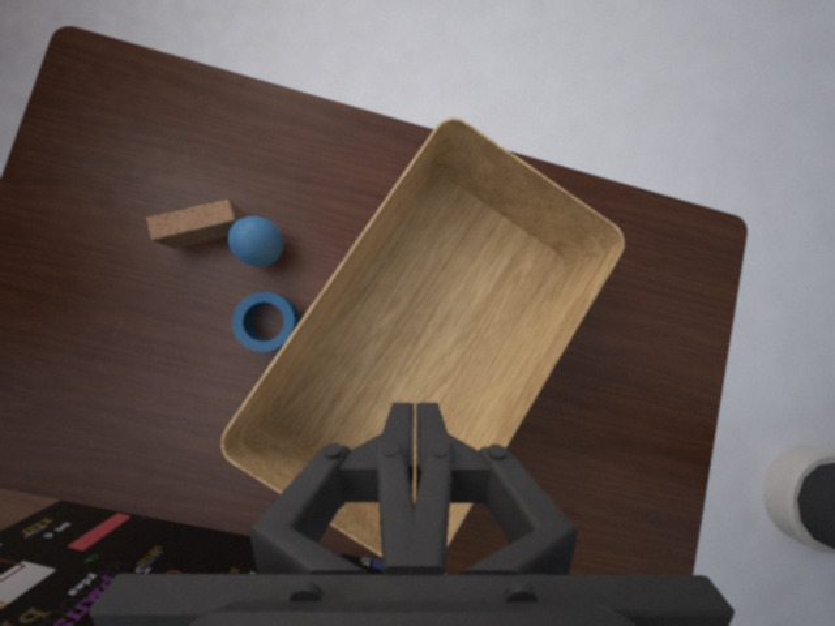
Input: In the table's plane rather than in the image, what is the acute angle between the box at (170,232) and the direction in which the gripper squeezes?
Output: About 16°
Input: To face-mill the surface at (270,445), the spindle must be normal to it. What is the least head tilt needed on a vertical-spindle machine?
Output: About 90°
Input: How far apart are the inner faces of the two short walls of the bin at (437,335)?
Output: About 26.5 cm
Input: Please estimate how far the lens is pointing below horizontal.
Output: About 84°
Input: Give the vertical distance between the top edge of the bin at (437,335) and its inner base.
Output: About 7.6 cm
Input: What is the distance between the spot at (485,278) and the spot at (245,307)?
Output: About 20.6 cm
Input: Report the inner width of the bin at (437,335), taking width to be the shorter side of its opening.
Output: About 15.3 cm
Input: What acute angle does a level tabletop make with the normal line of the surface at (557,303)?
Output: About 0°
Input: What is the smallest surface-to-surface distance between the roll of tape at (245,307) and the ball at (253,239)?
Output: About 2.1 cm
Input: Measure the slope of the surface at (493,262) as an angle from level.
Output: About 0°
